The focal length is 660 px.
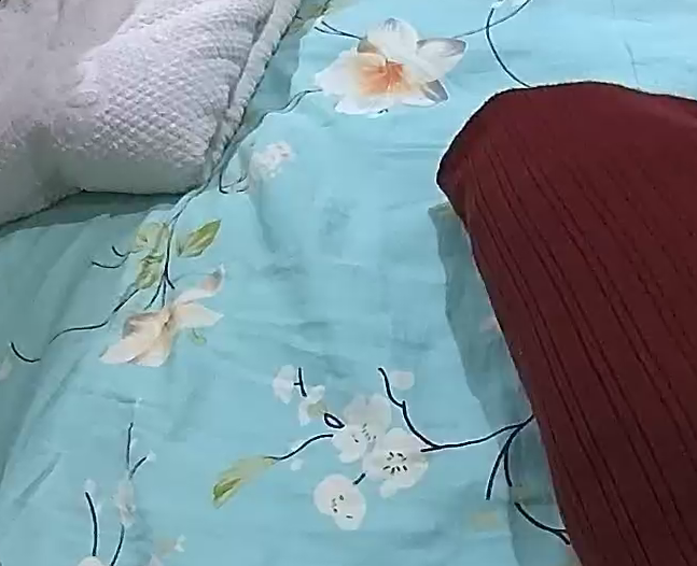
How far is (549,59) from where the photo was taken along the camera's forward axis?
42.5cm

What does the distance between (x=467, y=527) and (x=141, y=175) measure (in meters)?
0.311

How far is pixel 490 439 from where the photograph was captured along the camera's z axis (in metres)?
0.235

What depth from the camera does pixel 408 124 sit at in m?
0.408

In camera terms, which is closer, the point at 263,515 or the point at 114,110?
the point at 263,515

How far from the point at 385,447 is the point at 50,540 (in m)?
0.151

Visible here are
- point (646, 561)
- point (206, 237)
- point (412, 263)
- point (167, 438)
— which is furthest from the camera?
point (206, 237)

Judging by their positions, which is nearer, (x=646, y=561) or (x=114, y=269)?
(x=646, y=561)

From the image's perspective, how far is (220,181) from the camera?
0.411m

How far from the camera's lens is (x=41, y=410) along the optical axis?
30.7cm

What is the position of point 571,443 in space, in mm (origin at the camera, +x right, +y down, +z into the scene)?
(62, 45, 176)

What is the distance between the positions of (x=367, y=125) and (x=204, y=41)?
13.3 centimetres

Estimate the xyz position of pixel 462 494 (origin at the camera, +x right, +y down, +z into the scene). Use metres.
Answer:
(0.039, 0.074, 0.222)

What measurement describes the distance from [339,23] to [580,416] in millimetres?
409

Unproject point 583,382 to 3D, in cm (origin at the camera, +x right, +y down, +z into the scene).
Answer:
(6.8, 2.8, 18.5)

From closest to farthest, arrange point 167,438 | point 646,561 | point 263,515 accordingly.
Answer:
point 646,561 → point 263,515 → point 167,438

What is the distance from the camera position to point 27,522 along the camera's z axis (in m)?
0.259

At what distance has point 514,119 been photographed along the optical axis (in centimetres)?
28.6

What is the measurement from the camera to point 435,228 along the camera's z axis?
327mm

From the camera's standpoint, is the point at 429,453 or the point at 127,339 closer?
the point at 429,453

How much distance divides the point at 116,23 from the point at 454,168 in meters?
0.339

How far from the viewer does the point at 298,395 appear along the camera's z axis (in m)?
0.276

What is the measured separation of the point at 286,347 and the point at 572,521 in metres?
0.162
